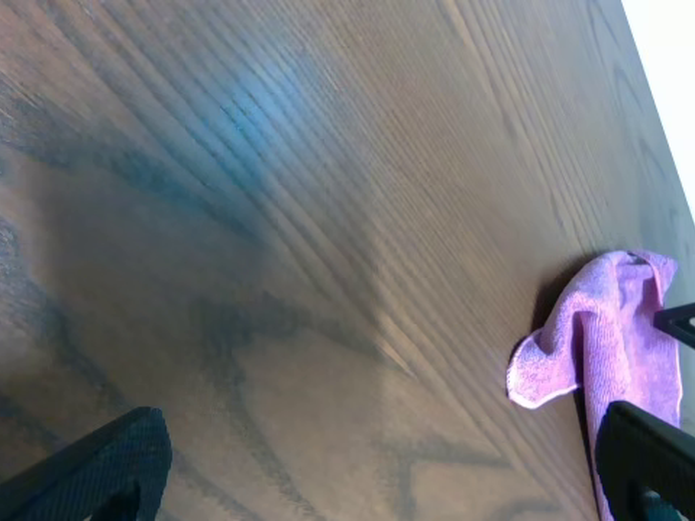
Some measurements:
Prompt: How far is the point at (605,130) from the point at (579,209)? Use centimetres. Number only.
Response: 11.6

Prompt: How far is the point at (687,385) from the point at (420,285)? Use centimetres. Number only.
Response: 57.7

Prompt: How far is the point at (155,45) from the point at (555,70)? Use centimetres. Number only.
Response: 32.4

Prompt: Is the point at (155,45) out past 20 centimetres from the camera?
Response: No.

